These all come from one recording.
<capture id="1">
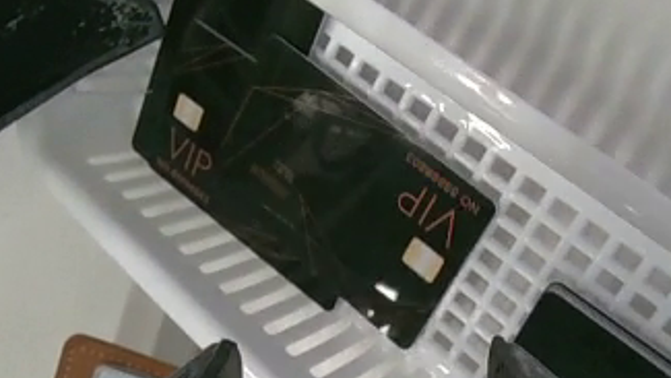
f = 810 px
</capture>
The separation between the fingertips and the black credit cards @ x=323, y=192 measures 3.7 inches.
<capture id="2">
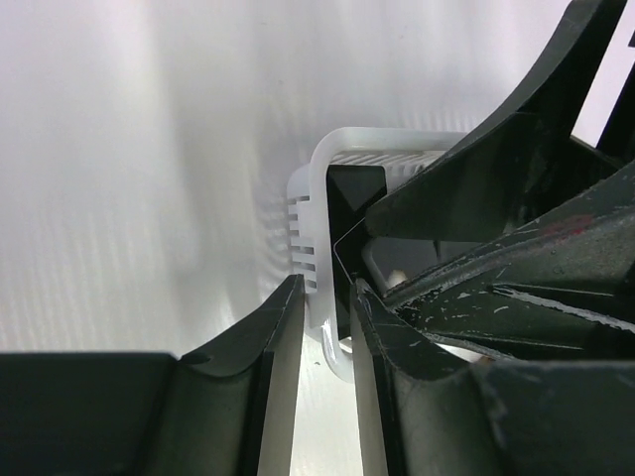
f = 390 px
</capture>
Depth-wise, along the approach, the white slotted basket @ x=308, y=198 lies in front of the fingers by 1.5 inches.
